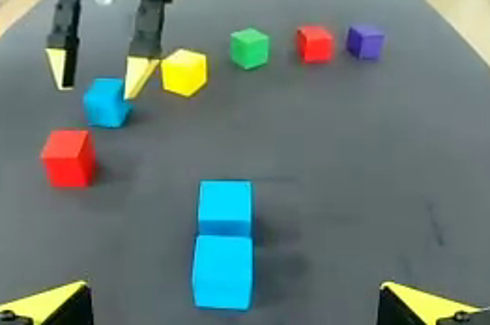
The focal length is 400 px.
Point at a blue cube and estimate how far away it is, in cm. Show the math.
Location: (223, 266)
Opposite edges: (193, 272), (253, 272)
Size in pixels = 253 − 193 = 60 px
Actual size ≈ 3.0 cm
Distance = focal length × actual size ÷ size in pixels = 400 × 3.0 ÷ 60 = 20.0 cm
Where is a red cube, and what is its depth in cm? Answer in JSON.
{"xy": [70, 155], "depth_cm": 25.3}
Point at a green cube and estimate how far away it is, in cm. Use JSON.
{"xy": [247, 43], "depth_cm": 38.8}
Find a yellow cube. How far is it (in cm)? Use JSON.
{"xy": [186, 70], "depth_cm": 34.8}
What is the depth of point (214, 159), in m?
0.300
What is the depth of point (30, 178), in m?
0.275
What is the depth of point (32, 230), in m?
0.238
